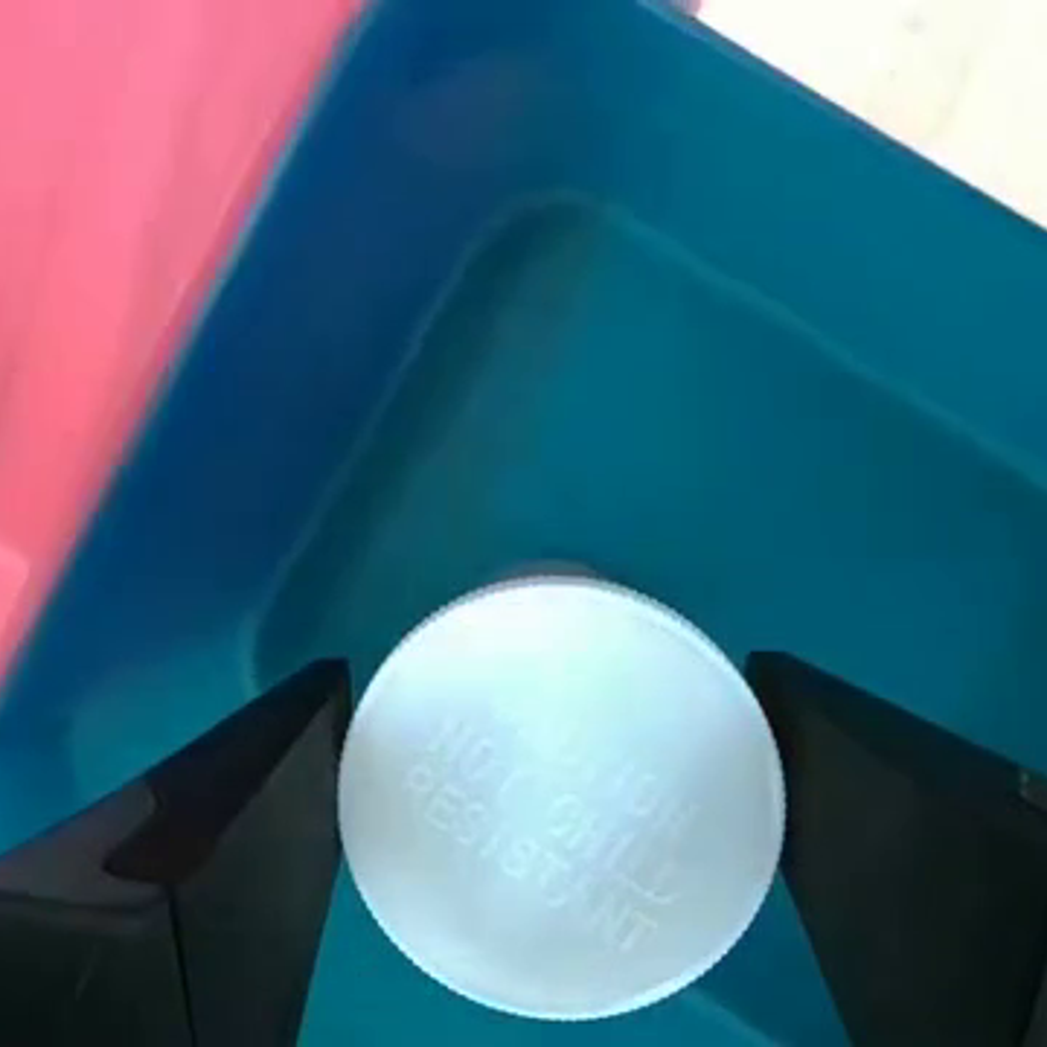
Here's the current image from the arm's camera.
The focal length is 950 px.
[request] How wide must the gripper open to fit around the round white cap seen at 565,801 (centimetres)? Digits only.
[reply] 4.2
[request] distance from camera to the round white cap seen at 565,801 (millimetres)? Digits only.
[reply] 89
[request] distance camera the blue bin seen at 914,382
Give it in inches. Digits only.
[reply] 5.9
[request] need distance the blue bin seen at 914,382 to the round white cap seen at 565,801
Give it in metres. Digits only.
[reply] 0.102
